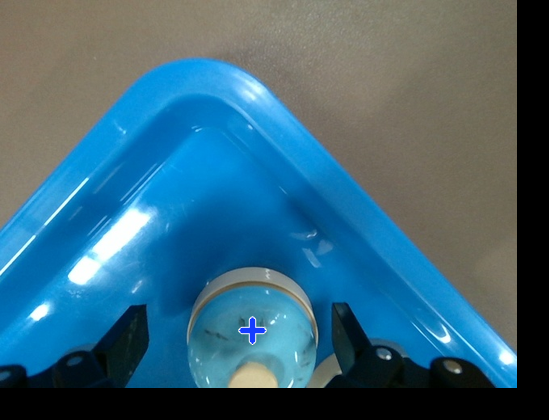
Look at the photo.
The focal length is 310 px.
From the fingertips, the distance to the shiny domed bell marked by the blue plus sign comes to 3.8 cm.
